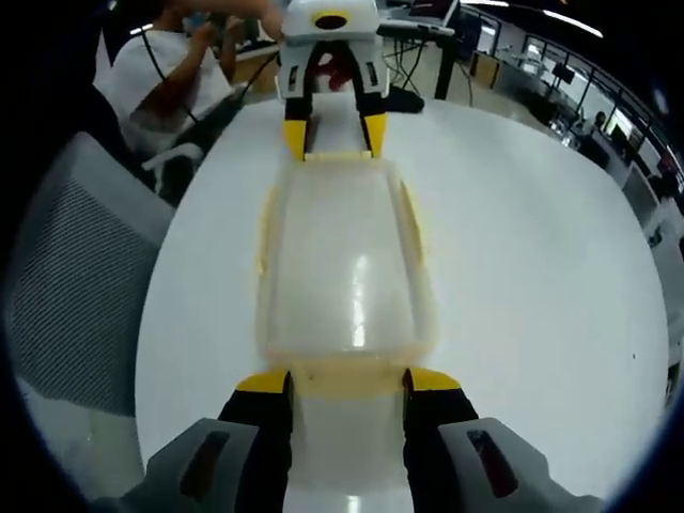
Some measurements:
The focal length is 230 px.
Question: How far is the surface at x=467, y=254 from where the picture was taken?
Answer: 164 millimetres

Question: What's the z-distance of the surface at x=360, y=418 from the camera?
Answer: 113 millimetres

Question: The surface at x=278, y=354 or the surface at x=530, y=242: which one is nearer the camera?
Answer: The surface at x=278, y=354

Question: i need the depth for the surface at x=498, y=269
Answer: 157 millimetres

